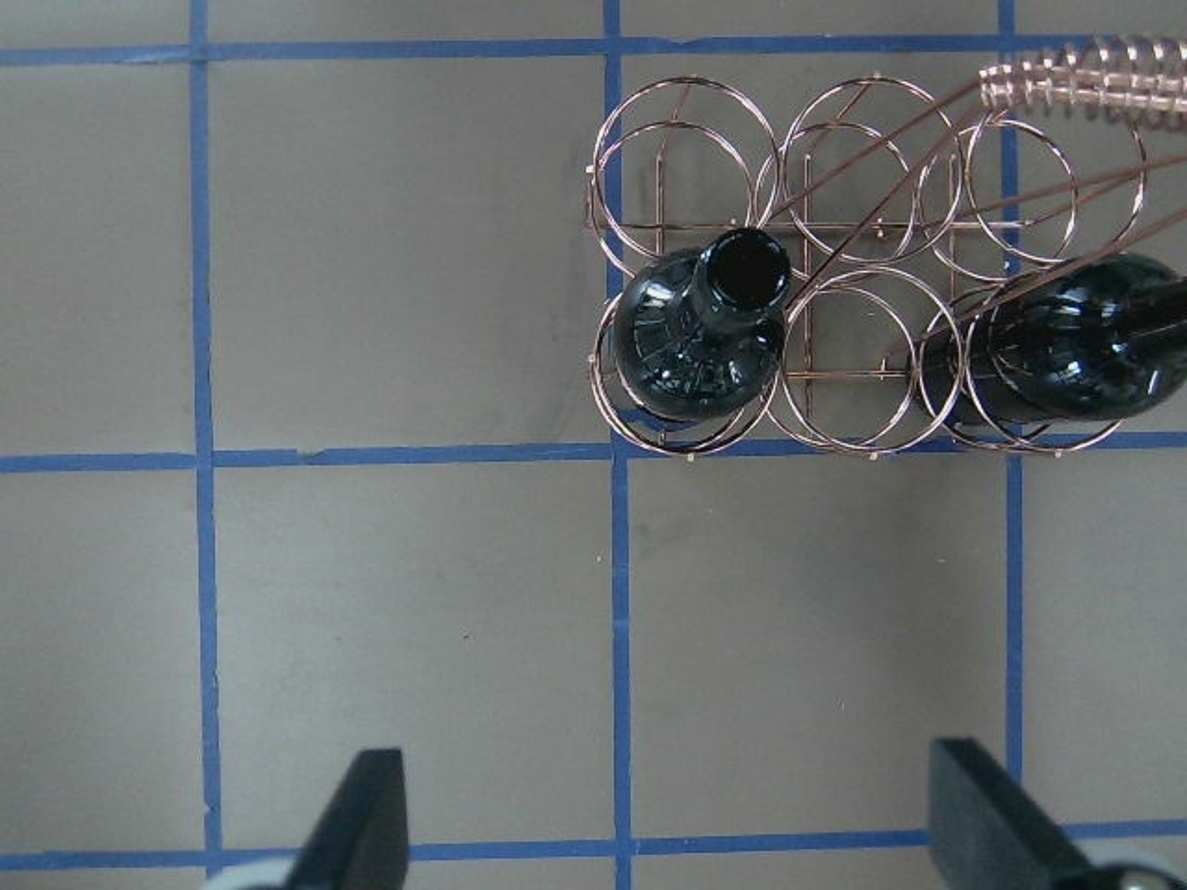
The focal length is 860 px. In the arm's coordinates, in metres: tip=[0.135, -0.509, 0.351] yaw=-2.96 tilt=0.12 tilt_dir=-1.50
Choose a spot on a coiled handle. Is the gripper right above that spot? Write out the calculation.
Coiled handle: pixel (1132, 78)
Going straight down, the gripper lands at: (613, 561)
Gap right in the image ≈ 0.109 m
Gap up in the image ≈ 0.139 m
Image right, in the arm's axes = (cos(yaw), sin(yaw)) = (cos(-2.96), sin(-2.96)) = (-0.984, -0.181)
Image up, in the arm's axes = (-sin(yaw), cos(yaw)) = (0.181, -0.984)
Move = gap right × image right + gap up × image up = 0.109 × (-0.984, -0.181) + 0.139 × (0.181, -0.984) = (-0.082, -0.157) m
Goal = tip + move = (0.135, -0.509) + (-0.082, -0.157) = (0.053, -0.666) m
Distance to move = √((-0.082)² + (-0.157)²) = 0.177 m
Lined up (within 0.02 m)? 0.177 ≥ 0.02, so no
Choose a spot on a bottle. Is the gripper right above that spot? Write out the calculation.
Bottle: pixel (698, 316)
Going straight down, the gripper lands at: (613, 561)
Gap right in the image ≈ 0.024 m
Gap up in the image ≈ 0.105 m
Image right, in the arm's axes = (cos(yaw), sin(yaw)) = (cos(-2.96), sin(-2.96)) = (-0.984, -0.181)
Image up, in the arm's axes = (-sin(yaw), cos(yaw)) = (0.181, -0.984)
Move = gap right × image right + gap up × image up = 0.024 × (-0.984, -0.181) + 0.105 × (0.181, -0.984) = (-0.005, -0.108) m
Goal = tip + move = (0.135, -0.509) + (-0.005, -0.108) = (0.130, -0.617) m
Distance to move = √((-0.005)² + (-0.108)²) = 0.108 m
Lined up (within 0.02 m)? 0.108 ≥ 0.02, so no
